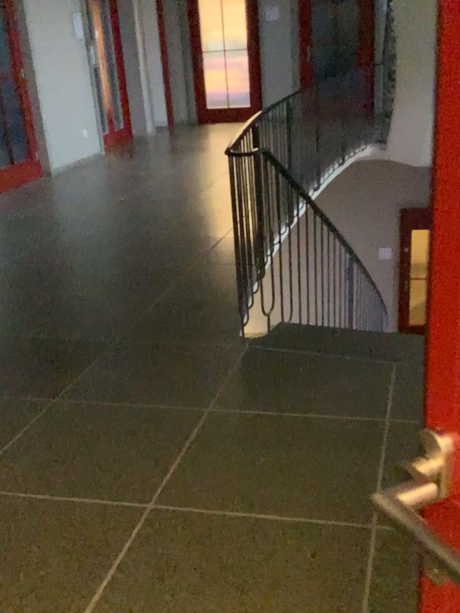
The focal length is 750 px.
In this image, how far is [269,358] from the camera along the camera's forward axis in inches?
136

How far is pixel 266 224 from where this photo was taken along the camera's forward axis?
143 inches

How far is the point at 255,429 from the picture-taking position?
2.85 metres

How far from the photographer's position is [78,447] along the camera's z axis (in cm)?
280

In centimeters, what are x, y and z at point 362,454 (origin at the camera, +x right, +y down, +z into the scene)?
(47, 53, 262)

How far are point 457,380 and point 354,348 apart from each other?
2926mm

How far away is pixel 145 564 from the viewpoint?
7.00ft

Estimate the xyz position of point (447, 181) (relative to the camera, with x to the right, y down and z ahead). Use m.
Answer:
(0.16, -0.09, 0.56)

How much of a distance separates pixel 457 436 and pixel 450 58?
29 cm

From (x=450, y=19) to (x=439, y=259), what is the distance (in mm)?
176

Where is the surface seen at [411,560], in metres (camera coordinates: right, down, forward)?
(0.49, 0.69, 1.99)

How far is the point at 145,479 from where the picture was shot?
2.56 meters

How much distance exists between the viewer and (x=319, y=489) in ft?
7.96

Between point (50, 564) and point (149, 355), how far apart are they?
5.03ft

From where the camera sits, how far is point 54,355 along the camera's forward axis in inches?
144

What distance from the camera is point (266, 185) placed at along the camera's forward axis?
3724mm
